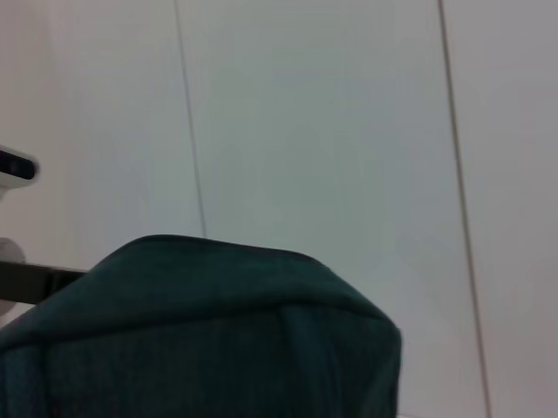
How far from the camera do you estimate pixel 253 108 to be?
2.297ft

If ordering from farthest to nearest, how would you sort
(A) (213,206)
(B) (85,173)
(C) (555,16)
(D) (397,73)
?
(B) (85,173)
(A) (213,206)
(D) (397,73)
(C) (555,16)

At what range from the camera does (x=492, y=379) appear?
1.742 ft

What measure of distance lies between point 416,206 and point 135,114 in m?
0.478

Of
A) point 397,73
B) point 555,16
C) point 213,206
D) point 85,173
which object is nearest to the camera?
point 555,16

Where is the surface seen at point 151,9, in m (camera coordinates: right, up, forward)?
(-0.178, 0.280, 0.816)

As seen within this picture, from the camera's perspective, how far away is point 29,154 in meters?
1.096

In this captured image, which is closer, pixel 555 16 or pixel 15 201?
pixel 555 16

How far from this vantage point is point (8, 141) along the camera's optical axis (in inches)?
45.45

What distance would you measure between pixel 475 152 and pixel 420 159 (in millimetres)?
54

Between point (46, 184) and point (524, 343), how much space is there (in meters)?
0.861

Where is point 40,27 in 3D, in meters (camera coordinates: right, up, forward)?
(-0.418, 0.319, 1.027)

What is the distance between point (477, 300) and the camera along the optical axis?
1.761 feet

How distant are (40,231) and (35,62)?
0.308 m

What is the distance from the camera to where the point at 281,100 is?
2.193 ft

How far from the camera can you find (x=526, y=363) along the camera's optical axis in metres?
0.507

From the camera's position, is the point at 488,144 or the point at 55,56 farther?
the point at 55,56

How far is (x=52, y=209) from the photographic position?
1.058 metres

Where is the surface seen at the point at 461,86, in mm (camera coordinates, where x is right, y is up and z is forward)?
(164, 110, 524)

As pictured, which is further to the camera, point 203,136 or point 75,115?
point 75,115

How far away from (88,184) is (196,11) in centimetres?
36.8

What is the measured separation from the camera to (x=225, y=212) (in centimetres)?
74.9

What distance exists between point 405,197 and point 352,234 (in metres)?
0.076
